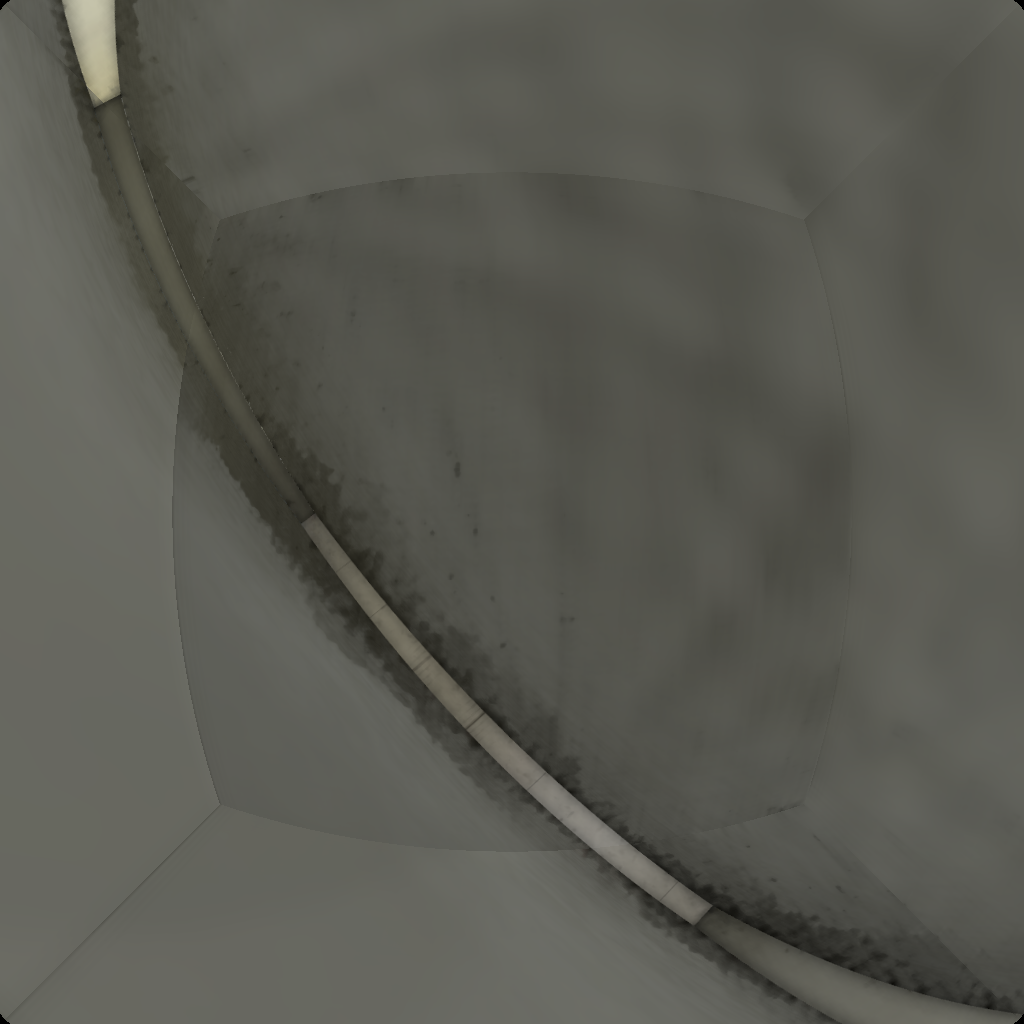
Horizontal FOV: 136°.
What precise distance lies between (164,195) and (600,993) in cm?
138.1

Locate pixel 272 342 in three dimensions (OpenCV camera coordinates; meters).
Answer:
(-0.258, -0.183, 0.393)

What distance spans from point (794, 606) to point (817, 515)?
30 mm

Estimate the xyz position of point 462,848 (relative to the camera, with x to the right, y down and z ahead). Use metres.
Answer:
(-0.024, 0.161, 0.162)

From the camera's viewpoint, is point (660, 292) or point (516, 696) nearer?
point (660, 292)

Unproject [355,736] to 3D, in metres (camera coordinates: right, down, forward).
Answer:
(-0.076, 0.109, 0.181)

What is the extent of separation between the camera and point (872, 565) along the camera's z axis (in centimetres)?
6.5

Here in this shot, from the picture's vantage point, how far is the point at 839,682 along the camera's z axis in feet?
0.29

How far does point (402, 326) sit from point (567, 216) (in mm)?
99

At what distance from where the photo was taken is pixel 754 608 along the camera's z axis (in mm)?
102

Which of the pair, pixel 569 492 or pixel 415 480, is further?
pixel 415 480

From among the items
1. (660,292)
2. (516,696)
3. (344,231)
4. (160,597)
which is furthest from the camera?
(516,696)

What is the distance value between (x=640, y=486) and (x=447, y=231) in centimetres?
8.8

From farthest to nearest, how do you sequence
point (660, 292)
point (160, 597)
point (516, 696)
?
point (516, 696), point (160, 597), point (660, 292)

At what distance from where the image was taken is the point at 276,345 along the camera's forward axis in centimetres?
38.3

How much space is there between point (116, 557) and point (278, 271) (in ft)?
0.80

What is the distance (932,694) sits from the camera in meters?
0.06

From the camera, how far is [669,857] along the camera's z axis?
2.371 ft

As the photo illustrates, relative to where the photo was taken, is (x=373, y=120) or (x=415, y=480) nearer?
(x=373, y=120)

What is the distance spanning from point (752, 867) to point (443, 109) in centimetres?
55.4

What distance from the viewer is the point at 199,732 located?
0.217 feet

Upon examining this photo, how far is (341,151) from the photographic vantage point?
10.5cm

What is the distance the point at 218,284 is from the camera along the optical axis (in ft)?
1.69
